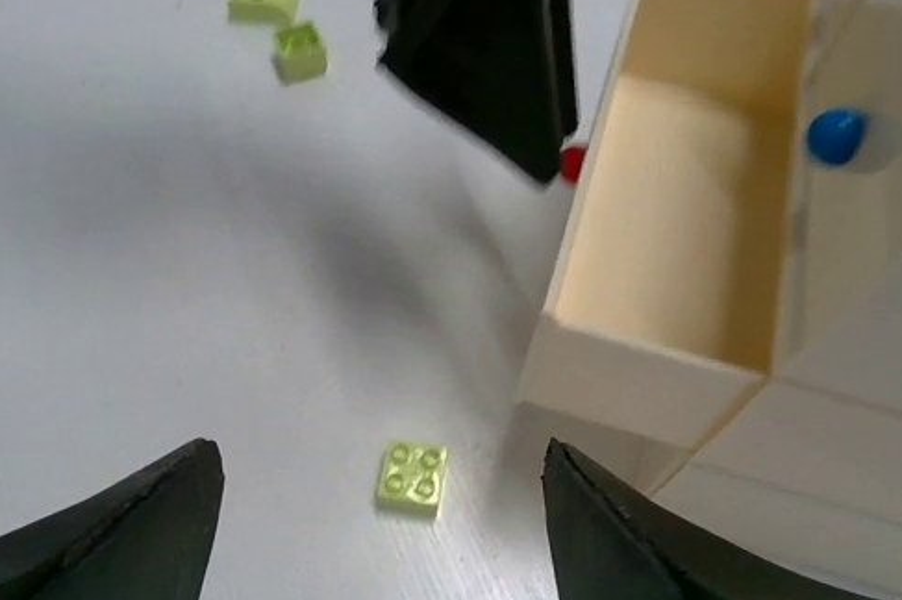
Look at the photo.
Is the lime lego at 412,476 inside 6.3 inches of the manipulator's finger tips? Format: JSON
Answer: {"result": false}
